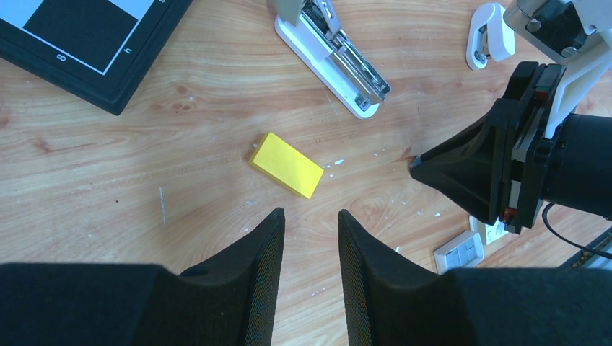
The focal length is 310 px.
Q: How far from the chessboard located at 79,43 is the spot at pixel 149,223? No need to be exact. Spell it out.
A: one hundred two millimetres
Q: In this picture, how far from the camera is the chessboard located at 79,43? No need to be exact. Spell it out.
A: one hundred fifty-three millimetres
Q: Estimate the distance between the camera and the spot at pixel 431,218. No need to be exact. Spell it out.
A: three hundred two millimetres
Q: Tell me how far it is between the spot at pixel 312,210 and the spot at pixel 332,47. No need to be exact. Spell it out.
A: one hundred nineteen millimetres
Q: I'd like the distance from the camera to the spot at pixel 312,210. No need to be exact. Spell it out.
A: two hundred thirty-eight millimetres
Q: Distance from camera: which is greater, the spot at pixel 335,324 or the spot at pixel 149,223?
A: the spot at pixel 335,324
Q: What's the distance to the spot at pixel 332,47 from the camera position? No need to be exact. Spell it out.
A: two hundred eighteen millimetres
